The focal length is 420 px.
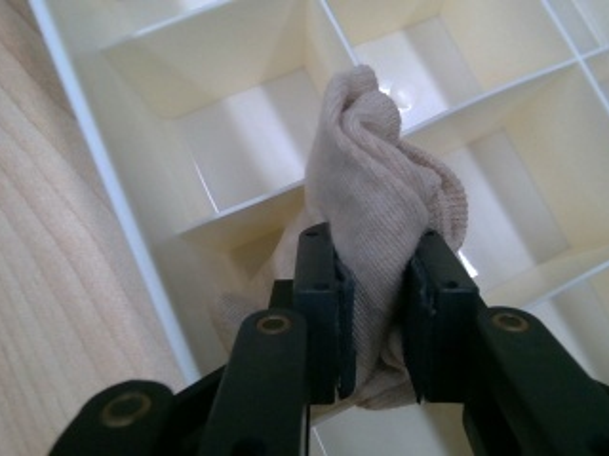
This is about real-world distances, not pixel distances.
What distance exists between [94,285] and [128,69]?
0.078 metres

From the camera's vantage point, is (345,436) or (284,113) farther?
(284,113)

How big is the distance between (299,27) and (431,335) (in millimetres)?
112

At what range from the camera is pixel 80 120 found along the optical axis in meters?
0.082

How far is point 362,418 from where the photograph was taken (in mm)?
144

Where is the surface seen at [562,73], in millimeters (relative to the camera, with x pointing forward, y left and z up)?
(125, -81, 49)

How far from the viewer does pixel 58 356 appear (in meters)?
0.151

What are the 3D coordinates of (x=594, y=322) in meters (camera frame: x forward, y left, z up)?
(0.150, -0.111, -0.036)

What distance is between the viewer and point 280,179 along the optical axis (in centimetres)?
16.0

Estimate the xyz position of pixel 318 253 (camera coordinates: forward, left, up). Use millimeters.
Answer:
(84, -3, -5)

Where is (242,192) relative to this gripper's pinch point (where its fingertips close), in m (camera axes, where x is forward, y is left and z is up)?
(0.048, 0.039, 0.020)

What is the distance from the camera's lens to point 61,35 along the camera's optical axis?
88 millimetres

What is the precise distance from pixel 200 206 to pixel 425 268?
0.101 metres

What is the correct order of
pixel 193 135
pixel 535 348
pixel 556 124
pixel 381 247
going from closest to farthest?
pixel 535 348, pixel 381 247, pixel 556 124, pixel 193 135

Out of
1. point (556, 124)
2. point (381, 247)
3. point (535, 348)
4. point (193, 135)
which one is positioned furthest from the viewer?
point (193, 135)

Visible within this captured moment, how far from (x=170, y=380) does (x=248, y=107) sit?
10.6 cm

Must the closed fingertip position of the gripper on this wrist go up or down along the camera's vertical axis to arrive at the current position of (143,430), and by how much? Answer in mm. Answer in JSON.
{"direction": "down", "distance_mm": 19}

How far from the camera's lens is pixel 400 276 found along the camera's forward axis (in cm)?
8.4

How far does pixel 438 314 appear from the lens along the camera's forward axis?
0.071 m

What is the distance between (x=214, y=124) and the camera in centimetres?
16.3

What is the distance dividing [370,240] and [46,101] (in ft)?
0.500

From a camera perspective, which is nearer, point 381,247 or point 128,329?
point 381,247

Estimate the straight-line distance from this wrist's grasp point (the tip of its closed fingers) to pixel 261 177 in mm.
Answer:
64

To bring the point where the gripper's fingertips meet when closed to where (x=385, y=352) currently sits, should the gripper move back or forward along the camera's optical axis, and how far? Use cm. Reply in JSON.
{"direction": "back", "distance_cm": 2.2}

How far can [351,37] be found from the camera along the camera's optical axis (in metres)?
0.161

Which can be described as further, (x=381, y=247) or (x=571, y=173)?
(x=571, y=173)

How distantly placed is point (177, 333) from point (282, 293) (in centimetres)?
2.1
